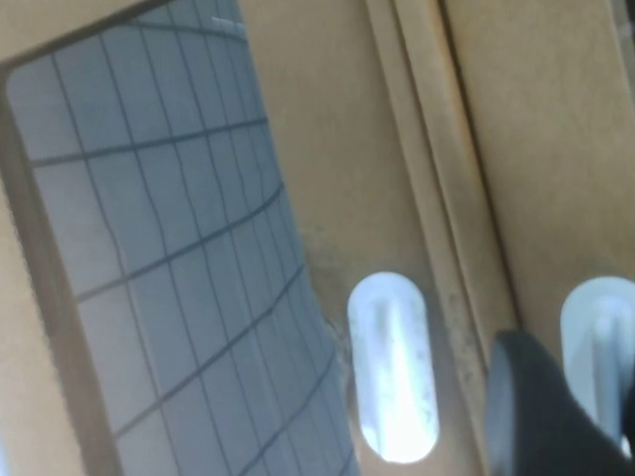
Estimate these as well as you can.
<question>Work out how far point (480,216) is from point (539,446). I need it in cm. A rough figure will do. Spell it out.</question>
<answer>six centimetres</answer>
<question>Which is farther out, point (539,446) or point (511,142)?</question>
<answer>point (511,142)</answer>
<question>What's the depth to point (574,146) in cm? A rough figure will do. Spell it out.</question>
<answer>twelve centimetres</answer>
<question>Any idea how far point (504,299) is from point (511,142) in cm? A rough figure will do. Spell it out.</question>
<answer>three centimetres</answer>
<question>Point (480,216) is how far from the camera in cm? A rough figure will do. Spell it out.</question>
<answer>thirteen centimetres</answer>
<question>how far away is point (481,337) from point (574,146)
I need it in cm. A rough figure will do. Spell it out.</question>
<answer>four centimetres</answer>
